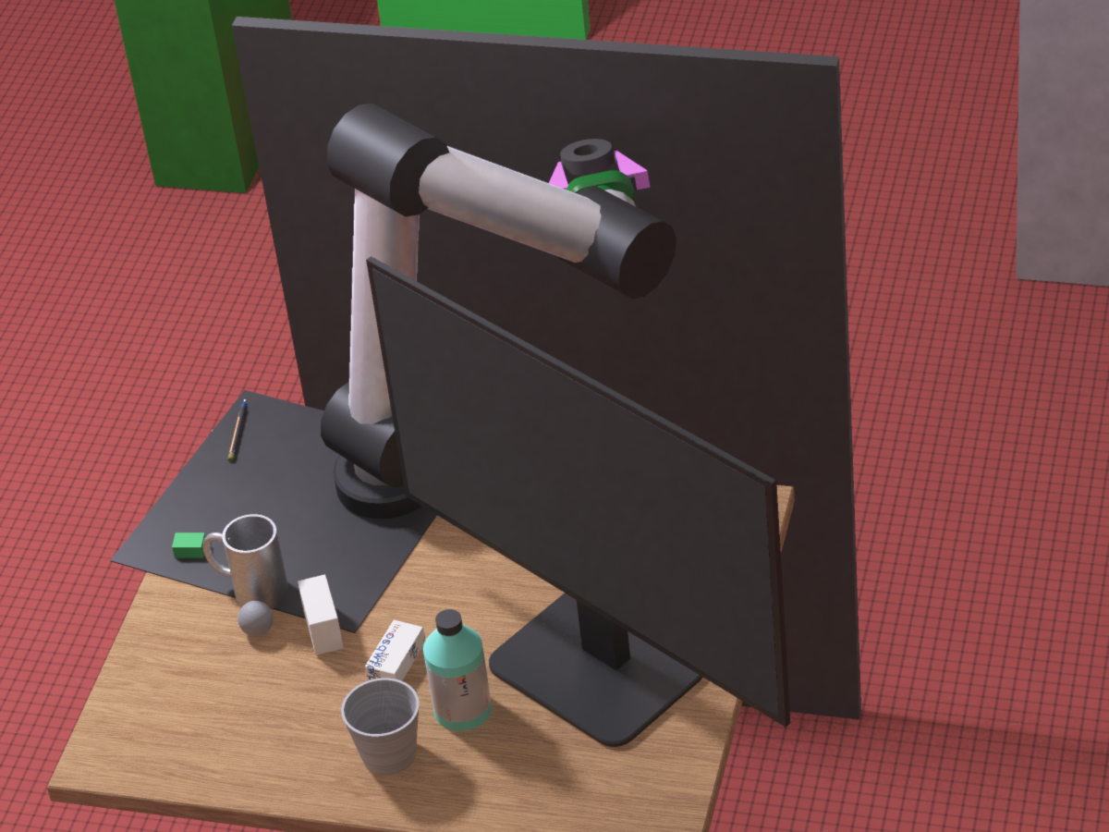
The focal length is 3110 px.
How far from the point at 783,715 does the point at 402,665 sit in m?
0.501

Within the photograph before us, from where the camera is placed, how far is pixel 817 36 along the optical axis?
5915 mm

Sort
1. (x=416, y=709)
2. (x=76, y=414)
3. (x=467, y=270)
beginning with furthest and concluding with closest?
(x=76, y=414) > (x=467, y=270) > (x=416, y=709)

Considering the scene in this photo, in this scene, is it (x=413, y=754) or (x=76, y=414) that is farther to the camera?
(x=76, y=414)

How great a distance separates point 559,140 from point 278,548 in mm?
667

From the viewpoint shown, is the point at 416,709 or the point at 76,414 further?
the point at 76,414

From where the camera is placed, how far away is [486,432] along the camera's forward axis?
3.538 m

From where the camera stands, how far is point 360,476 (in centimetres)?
389.1

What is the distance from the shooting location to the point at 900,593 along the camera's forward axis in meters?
4.812

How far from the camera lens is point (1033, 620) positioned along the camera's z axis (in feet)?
15.562

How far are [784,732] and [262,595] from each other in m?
1.126

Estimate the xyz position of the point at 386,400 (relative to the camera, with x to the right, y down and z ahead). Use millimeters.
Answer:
(-205, -19, 3806)

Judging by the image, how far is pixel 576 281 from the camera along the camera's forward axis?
416.9 cm

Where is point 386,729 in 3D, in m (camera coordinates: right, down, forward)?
(-0.195, 0.364, 3.615)

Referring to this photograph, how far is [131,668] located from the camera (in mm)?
3740

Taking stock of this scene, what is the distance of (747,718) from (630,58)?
3.895 ft

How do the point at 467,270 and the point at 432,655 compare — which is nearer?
the point at 432,655

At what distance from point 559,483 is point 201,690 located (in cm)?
54.0

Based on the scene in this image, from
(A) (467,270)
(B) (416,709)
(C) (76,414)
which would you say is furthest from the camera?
(C) (76,414)

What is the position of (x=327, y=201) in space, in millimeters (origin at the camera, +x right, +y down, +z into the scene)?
(-304, -287, 4178)

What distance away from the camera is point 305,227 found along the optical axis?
4.219 meters

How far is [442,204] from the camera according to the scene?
11.989 ft

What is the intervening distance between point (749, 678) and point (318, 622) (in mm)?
562
